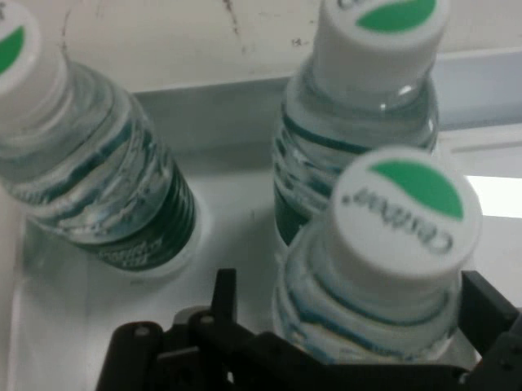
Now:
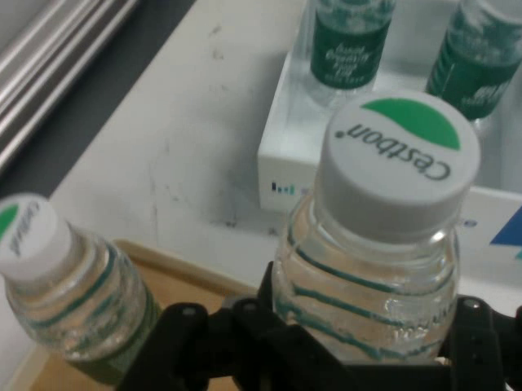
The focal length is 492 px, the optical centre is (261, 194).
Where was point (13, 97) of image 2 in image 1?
out of view
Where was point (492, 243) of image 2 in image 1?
out of view
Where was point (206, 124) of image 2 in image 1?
out of view
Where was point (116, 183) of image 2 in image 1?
out of view
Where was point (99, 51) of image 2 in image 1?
out of view
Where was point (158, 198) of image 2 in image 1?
out of view
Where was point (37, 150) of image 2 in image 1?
out of view
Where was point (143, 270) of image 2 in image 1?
out of view
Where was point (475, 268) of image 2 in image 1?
out of view
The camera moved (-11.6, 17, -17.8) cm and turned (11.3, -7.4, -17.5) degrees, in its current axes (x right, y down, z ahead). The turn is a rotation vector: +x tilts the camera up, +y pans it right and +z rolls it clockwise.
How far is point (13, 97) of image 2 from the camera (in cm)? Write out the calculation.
Same point in image 1: out of view, so can't triangulate
Estimated depth ≈ 54.5 cm
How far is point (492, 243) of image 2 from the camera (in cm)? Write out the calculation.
Same point in image 1: out of view, so can't triangulate
Estimated depth ≈ 36.9 cm
